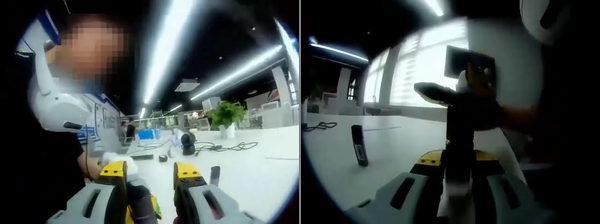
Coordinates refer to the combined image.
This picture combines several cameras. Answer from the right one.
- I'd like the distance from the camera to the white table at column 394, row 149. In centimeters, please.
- 26.0 centimeters, roughly.
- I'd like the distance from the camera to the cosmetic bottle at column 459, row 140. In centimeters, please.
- 10.7 centimeters, roughly.
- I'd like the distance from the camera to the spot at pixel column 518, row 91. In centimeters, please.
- 101.8 centimeters, roughly.
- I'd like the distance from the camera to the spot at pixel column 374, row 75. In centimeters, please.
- 258.2 centimeters, roughly.
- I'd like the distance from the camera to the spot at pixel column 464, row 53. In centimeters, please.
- 96.8 centimeters, roughly.
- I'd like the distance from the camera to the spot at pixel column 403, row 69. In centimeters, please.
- 191.0 centimeters, roughly.
